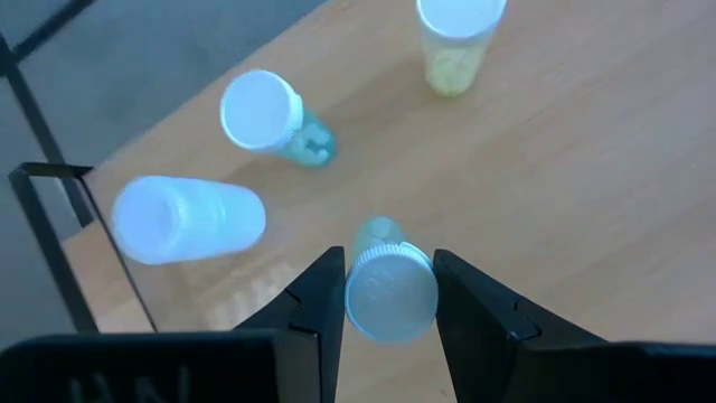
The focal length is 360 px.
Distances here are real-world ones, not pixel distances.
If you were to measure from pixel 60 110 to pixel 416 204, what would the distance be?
1731 mm

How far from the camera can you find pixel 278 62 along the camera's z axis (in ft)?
0.601

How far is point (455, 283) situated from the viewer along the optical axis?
8.2 centimetres

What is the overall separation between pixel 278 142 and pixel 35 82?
1.864m

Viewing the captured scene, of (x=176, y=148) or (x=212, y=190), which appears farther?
(x=176, y=148)

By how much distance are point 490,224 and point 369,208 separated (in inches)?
2.19

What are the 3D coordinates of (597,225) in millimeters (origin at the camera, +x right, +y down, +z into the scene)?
(102, 9, 155)

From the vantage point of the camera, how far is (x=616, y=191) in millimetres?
154

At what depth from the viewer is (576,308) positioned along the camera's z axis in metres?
0.155

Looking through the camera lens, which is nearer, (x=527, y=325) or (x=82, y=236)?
(x=527, y=325)

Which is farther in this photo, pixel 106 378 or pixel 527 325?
pixel 527 325

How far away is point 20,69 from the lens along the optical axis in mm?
1430

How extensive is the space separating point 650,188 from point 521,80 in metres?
0.071

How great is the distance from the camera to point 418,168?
169 millimetres

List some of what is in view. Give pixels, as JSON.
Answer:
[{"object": "small clear medicine bottle", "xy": [389, 287]}]

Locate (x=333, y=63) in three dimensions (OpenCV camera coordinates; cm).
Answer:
(-1.3, -7.0, 17.8)

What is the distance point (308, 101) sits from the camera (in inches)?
7.08

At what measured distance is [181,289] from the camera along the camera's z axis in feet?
0.624
